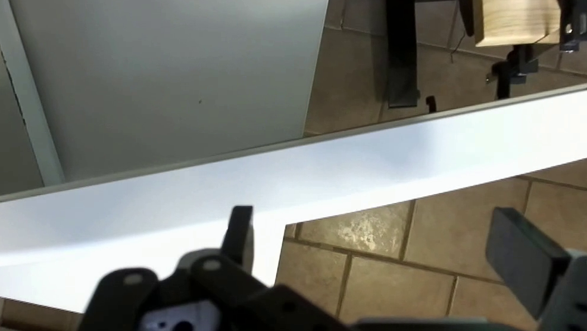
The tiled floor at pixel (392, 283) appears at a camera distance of 124 cm.
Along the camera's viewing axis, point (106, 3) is 54 cm out.
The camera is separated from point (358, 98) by 122 cm.
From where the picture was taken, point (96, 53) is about 54 cm away.
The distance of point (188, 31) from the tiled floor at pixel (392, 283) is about 96 cm.
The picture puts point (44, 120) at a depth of 52 cm.
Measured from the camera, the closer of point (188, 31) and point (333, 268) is point (188, 31).
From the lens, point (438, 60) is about 120 cm away.
